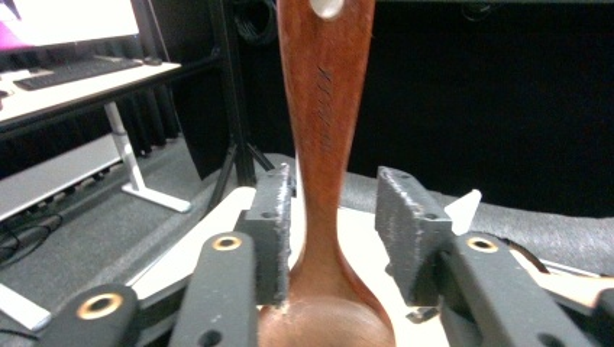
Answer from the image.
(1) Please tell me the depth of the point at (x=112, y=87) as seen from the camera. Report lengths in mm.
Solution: 1046 mm
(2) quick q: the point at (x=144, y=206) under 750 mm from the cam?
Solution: nope
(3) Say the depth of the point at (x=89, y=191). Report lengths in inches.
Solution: 73.7 in
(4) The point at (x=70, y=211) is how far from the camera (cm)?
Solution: 172.1 cm
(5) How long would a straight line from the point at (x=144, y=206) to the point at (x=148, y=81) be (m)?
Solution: 0.864 m
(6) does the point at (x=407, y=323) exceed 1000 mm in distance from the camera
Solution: nope
